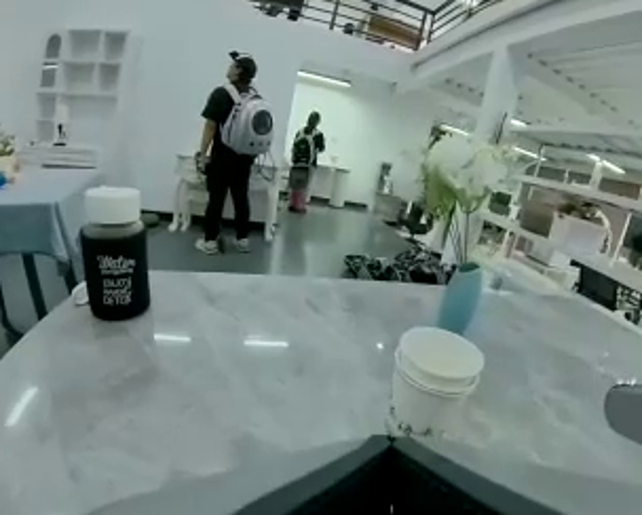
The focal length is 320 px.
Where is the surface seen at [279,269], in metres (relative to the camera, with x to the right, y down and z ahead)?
(-0.338, 0.093, 2.644)

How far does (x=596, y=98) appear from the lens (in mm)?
2942

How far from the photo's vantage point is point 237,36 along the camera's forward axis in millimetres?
2982

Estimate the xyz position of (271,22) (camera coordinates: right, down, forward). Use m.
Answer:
(-0.614, -2.466, 3.038)

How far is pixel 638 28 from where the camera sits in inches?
48.31

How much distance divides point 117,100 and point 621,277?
4.333 meters

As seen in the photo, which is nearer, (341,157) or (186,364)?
(186,364)

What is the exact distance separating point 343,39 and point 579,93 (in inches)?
128.71

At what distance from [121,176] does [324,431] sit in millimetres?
3590

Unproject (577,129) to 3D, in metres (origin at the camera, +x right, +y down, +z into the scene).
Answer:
(1.763, -0.963, 1.733)

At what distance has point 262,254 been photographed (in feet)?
9.538

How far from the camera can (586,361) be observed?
415 millimetres

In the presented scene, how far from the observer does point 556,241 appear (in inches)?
72.59

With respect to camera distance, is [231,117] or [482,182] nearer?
[482,182]

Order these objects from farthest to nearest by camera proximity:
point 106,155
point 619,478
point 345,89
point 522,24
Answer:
point 345,89
point 106,155
point 522,24
point 619,478

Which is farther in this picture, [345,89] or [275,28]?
[345,89]

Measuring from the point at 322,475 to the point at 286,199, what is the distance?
5000 millimetres

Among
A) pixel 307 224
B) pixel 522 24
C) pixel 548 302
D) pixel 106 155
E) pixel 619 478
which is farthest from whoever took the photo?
pixel 307 224

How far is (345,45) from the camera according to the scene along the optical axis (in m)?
4.156

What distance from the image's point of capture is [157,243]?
2.800 m

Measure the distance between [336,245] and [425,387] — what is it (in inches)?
129.59

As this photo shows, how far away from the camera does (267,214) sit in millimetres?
3309

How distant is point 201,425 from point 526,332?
0.550 m
